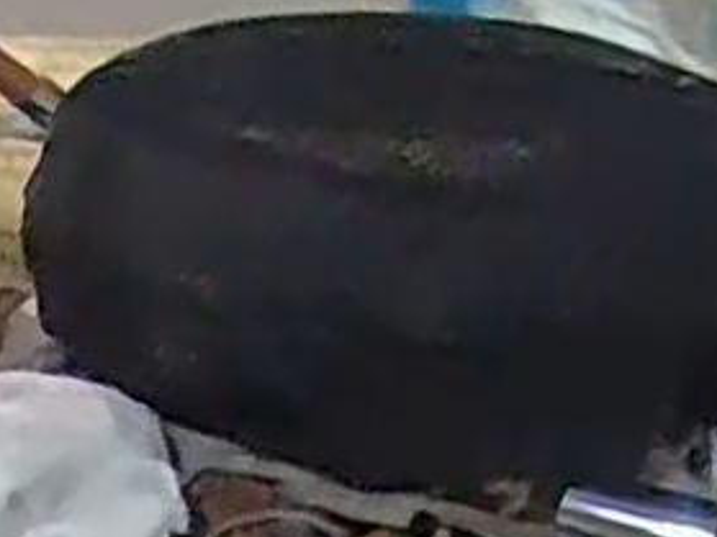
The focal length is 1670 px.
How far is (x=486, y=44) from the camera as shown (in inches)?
19.08

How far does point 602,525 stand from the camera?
466 millimetres

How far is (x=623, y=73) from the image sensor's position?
475 millimetres

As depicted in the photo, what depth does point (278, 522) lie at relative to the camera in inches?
18.64

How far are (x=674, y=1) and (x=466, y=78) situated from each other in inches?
20.06

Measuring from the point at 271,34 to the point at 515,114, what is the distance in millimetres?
74

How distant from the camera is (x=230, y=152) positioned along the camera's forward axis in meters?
0.483

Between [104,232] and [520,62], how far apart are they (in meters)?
0.131

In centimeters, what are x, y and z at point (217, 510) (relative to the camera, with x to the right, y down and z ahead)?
(-4.1, 7.1, 48.7)

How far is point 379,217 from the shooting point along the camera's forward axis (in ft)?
1.560

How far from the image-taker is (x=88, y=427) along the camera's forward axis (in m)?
0.442

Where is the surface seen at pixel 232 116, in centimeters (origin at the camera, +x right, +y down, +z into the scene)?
(-3.6, -4.3, 47.8)

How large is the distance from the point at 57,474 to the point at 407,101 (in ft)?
0.468

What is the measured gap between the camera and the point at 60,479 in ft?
1.415

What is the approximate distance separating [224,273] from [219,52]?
0.211 feet

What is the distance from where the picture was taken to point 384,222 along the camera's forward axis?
0.474 m

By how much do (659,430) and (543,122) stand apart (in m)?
0.104

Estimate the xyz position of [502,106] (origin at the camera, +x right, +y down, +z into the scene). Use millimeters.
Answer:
(40, -45, 473)
